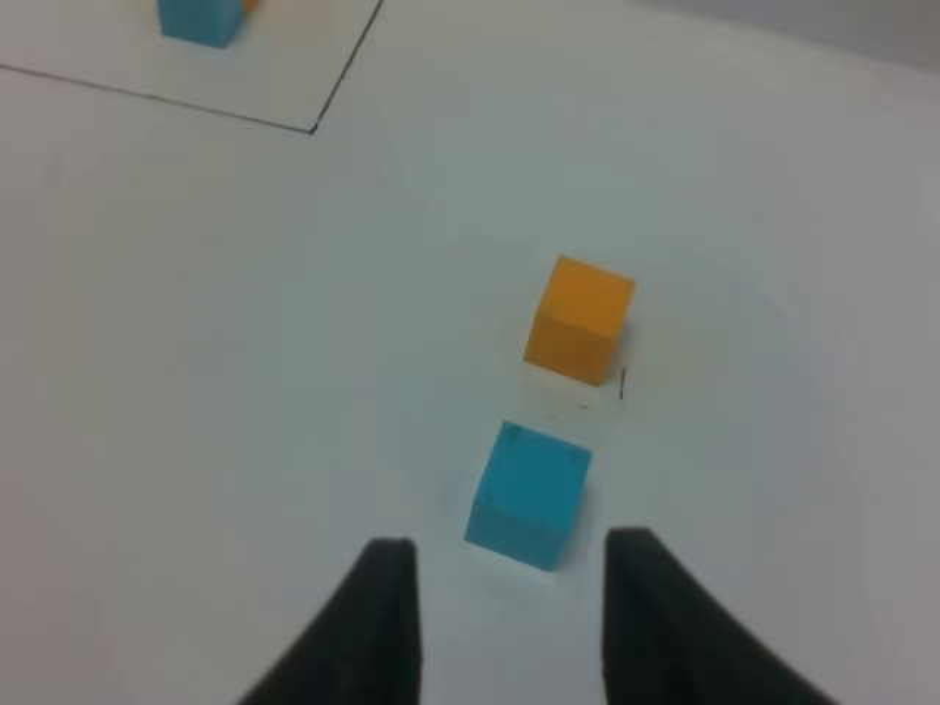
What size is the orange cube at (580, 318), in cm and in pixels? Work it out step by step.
Actual size ≈ 5.5 cm
Edges: (562, 375), (596, 268)
Size in the image = sqrt((596 - 562)^2 + (375 - 268)^2) = 112 px
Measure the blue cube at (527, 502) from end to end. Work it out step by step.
Actual size ≈ 5.4 cm
Edges: (508, 557), (552, 437)
Size in the image = sqrt((552 - 508)^2 + (557 - 437)^2) = 128 px
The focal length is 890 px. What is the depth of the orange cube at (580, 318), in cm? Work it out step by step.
Distance = focal length * actual size / size in the image = 890 * 5.5 / 112 = 43.7 cm
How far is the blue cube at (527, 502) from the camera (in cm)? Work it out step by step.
Distance = focal length * actual size / size in the image = 890 * 5.4 / 128 = 37.5 cm
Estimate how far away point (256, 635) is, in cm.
34.9
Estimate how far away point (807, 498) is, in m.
0.421
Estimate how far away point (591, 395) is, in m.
0.442
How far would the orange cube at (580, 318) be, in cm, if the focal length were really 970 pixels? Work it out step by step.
Distance = focal length * actual size / size in the image = 970 * 5.5 / 112 = 47.6 cm
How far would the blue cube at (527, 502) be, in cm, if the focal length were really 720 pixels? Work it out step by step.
Distance = focal length * actual size / size in the image = 720 * 5.4 / 128 = 30.4 cm
